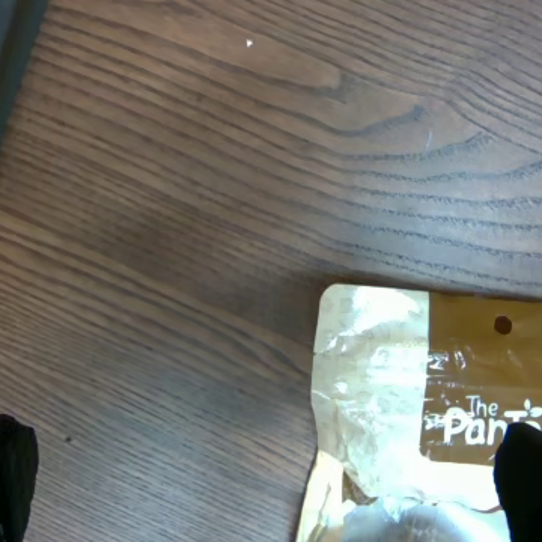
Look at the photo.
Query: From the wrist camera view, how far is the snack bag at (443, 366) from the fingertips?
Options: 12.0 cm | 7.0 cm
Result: 12.0 cm
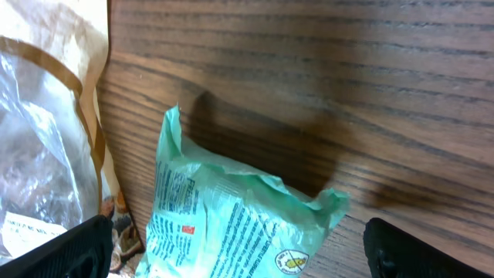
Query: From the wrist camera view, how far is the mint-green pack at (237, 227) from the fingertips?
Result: 0.5 cm
